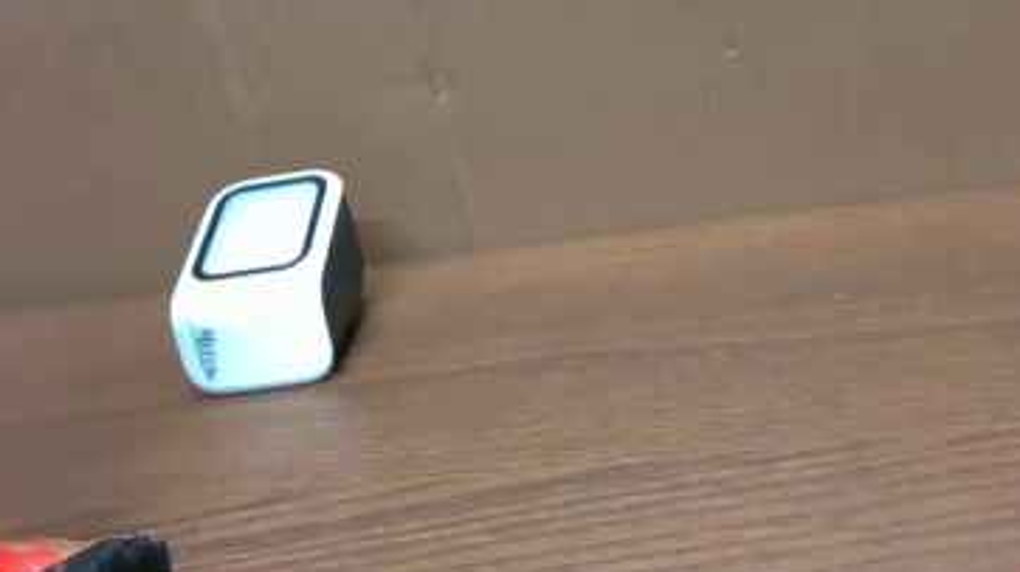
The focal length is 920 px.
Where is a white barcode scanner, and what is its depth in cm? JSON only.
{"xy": [266, 291], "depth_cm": 50.6}
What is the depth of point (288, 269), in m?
0.51
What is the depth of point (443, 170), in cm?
63.9
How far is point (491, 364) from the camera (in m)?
0.51
